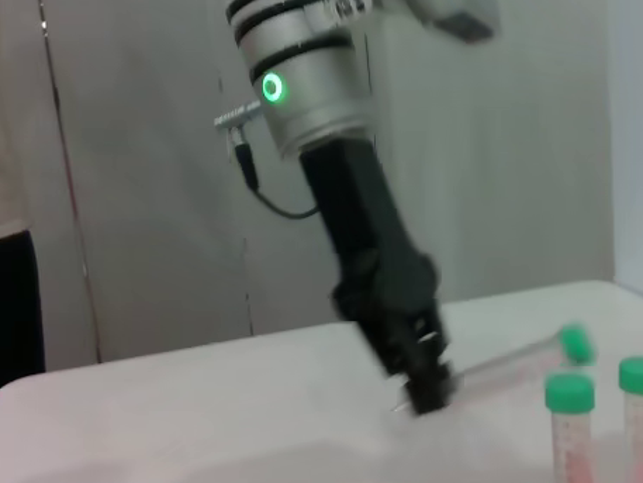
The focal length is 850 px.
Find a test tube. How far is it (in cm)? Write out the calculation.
Location: (567, 390)
Edge pixels: (553, 448), (591, 448)
Size in the image = 591 − 553 = 38 px
True size ≈ 1.8 cm
Depth = focal length × true size / size in the image = 850 × 1.8 / 38 = 40.3 cm
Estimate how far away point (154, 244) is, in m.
2.11
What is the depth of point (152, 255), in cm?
211.6
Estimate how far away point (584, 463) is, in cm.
41.9
